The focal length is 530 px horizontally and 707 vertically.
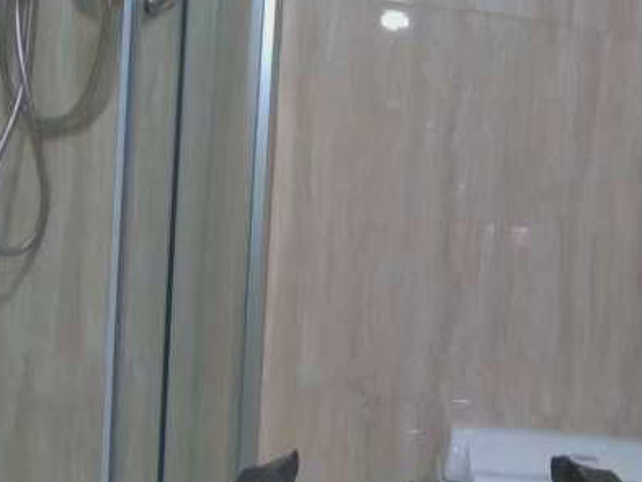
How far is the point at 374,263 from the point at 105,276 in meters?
0.512

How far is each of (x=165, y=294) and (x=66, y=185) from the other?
0.524m

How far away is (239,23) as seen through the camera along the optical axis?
3.246 ft

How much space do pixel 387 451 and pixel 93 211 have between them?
0.662 meters

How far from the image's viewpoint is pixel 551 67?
101.9cm

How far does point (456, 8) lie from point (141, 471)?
826mm

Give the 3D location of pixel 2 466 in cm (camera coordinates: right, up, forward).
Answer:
(-59.7, -32.5, 108.6)

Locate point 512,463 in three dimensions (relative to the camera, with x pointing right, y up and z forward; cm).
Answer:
(28.5, -25.0, 74.5)

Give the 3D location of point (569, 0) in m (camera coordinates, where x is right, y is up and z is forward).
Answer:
(0.493, 0.359, 1.020)

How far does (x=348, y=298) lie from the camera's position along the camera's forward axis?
1.044m

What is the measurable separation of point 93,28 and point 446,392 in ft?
2.790

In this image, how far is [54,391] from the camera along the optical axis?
108.5cm

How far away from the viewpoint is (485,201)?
102.6cm

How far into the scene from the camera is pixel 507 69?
3.378 feet

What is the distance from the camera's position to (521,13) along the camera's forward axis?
3.378 ft

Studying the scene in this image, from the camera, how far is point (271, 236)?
1.068 metres

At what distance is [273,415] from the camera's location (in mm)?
1040

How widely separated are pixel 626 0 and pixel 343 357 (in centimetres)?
77.6
